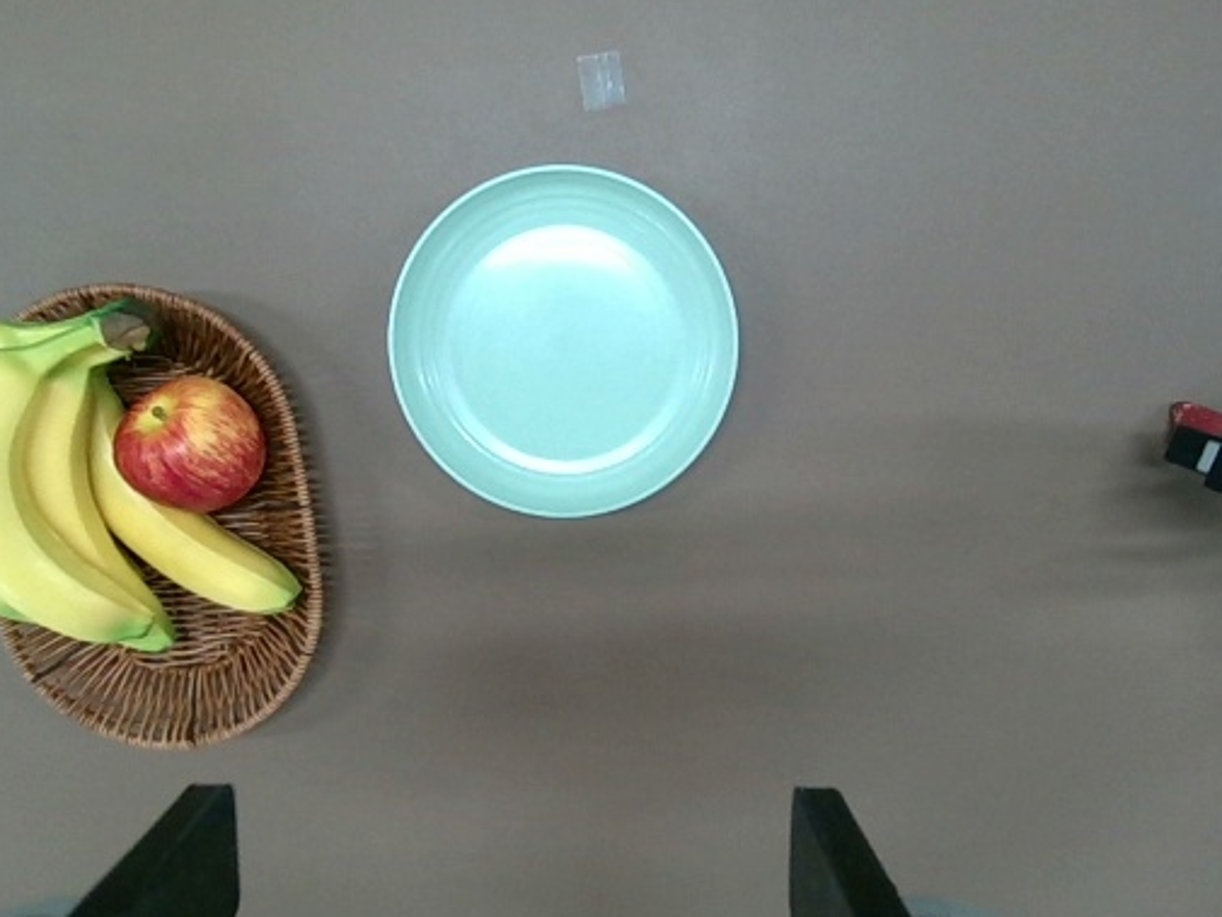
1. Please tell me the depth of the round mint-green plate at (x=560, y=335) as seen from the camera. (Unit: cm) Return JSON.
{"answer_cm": 54.9}
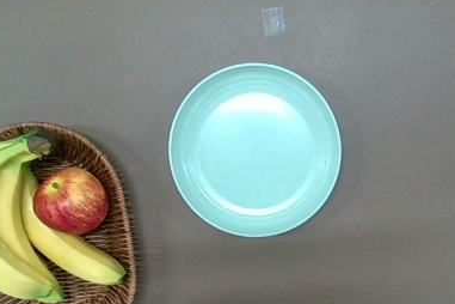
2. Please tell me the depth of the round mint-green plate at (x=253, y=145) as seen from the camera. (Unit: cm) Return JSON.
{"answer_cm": 55.0}
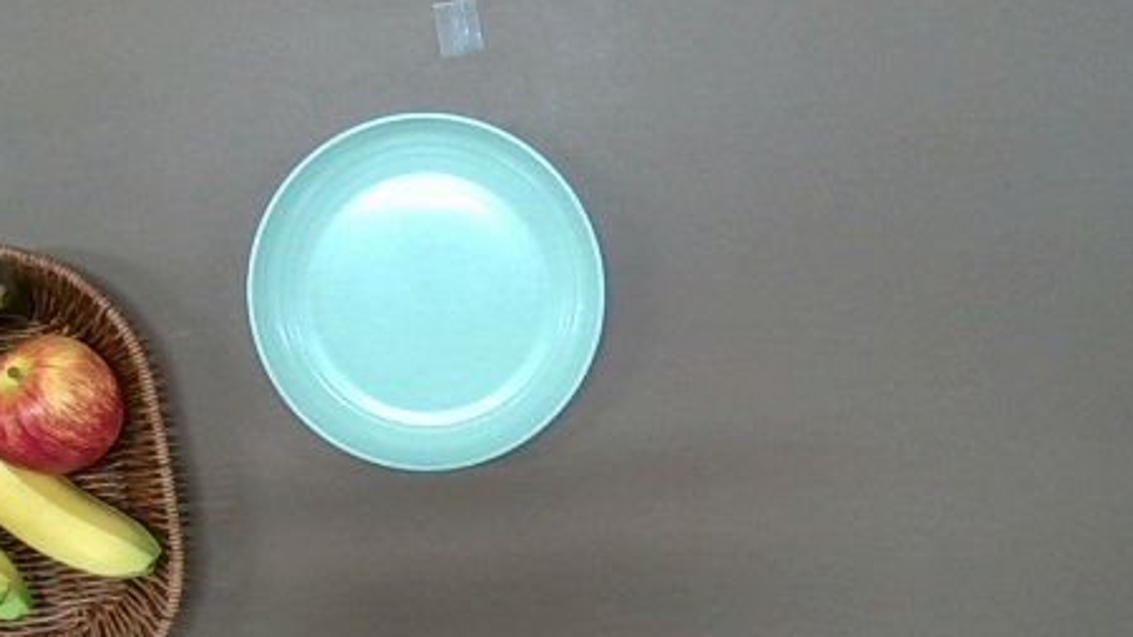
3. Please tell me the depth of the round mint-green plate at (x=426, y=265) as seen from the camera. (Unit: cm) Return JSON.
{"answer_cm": 55.9}
